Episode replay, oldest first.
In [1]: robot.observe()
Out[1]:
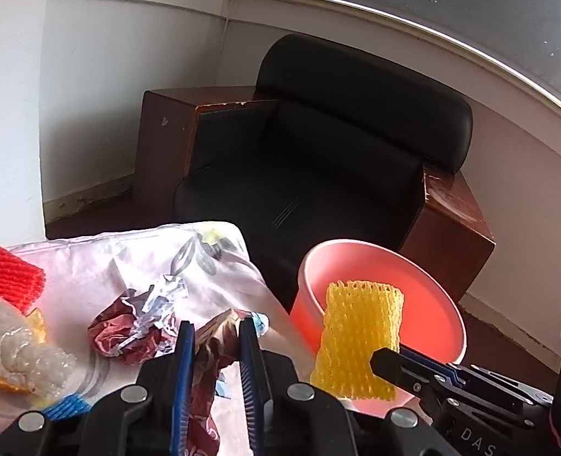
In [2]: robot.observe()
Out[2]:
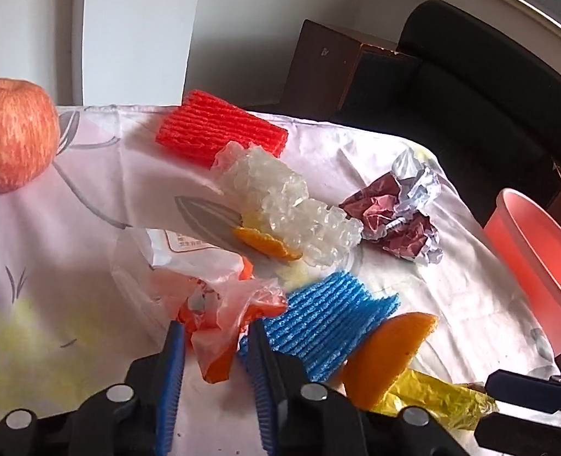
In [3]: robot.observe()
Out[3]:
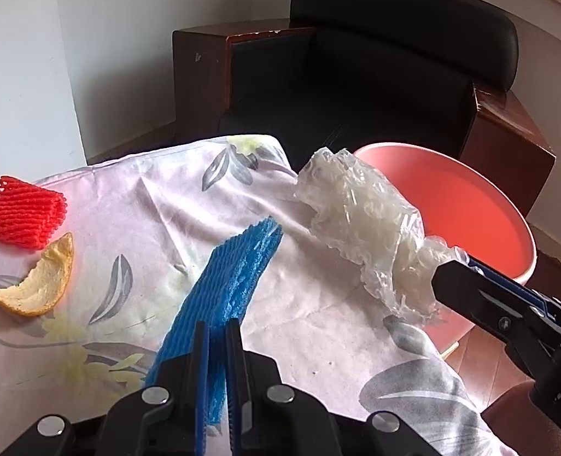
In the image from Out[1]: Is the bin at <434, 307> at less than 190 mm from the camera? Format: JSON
{"value": false}
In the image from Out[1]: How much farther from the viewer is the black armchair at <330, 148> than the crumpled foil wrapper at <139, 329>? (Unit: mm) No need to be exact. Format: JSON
{"value_mm": 866}
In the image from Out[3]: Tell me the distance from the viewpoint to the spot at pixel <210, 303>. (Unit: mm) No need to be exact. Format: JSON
{"value_mm": 130}
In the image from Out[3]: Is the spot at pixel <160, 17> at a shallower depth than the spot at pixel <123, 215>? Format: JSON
{"value": false}
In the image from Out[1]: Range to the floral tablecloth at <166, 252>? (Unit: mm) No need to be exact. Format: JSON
{"value_mm": 361}
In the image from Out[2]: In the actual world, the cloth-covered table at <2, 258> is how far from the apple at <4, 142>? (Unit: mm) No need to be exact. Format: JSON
{"value_mm": 71}
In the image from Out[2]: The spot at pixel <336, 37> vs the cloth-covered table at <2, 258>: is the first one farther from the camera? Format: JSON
{"value": true}
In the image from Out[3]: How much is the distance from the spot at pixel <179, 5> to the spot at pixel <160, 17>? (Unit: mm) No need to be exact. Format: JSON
{"value_mm": 102}
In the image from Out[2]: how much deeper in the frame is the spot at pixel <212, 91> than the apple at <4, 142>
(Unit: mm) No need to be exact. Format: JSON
{"value_mm": 1033}
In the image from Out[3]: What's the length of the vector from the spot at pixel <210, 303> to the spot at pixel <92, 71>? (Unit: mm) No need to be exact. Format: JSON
{"value_mm": 1133}
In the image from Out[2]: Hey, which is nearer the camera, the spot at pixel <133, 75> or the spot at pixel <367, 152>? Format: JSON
{"value": "spot at pixel <367, 152>"}
